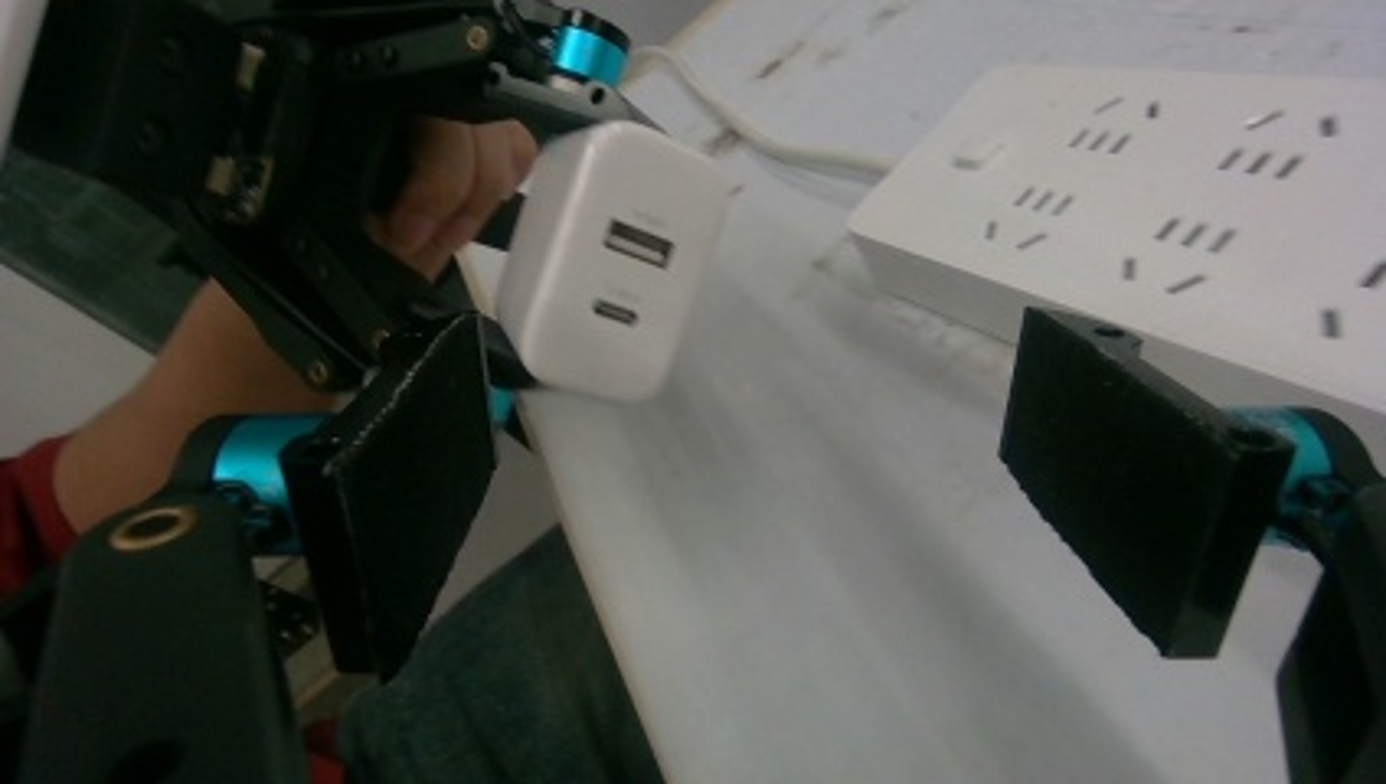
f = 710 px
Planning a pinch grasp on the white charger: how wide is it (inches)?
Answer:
Measured across, the white charger comes to 1.7 in.
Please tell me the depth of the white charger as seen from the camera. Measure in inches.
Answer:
Relative to the camera, the white charger sits at a depth of 6.0 in.
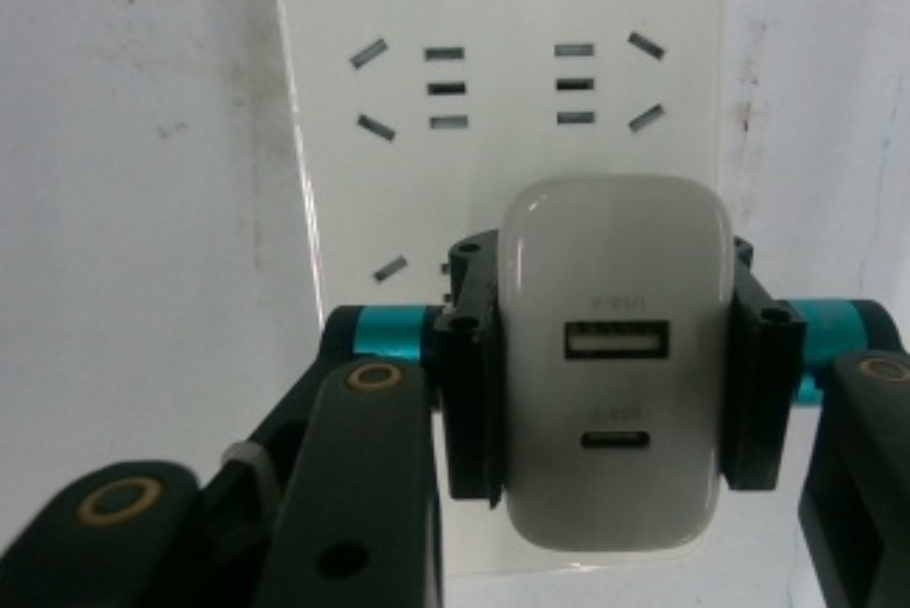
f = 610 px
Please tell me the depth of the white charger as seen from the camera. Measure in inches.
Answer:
Relative to the camera, the white charger sits at a depth of 3.5 in.
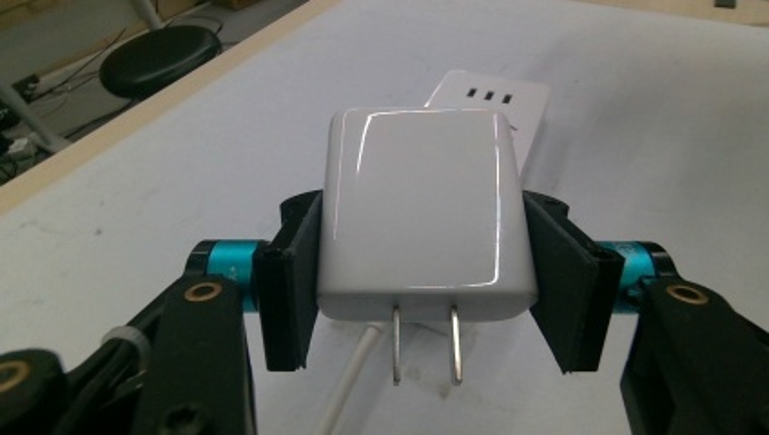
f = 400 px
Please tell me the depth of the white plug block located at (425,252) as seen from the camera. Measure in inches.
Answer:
Relative to the camera, the white plug block located at (425,252) sits at a depth of 3.6 in.
